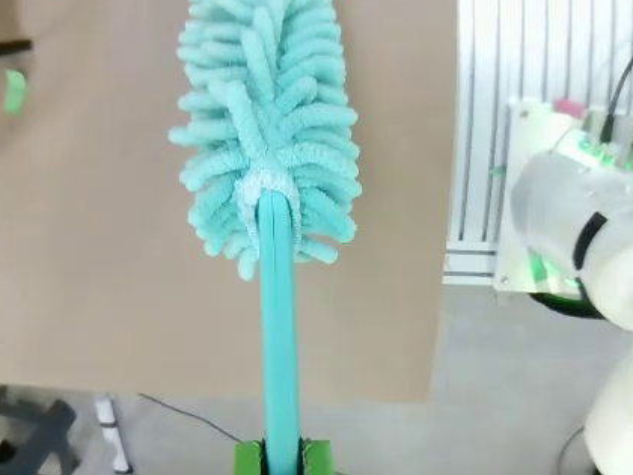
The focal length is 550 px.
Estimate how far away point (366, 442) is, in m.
1.734
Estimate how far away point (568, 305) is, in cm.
63.0
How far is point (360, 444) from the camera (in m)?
1.742
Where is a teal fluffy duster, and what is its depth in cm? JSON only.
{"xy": [262, 58], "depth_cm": 16.7}
